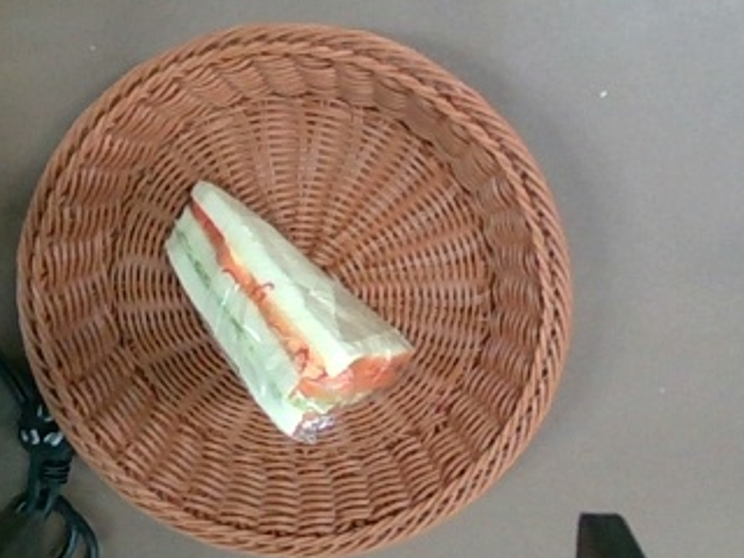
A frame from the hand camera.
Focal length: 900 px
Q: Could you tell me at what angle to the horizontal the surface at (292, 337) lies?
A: 42°
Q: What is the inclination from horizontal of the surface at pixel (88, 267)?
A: 59°
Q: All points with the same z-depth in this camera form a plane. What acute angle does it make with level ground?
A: 15°
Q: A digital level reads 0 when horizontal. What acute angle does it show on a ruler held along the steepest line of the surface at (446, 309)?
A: 3°
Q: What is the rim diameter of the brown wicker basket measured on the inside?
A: 27.1 centimetres
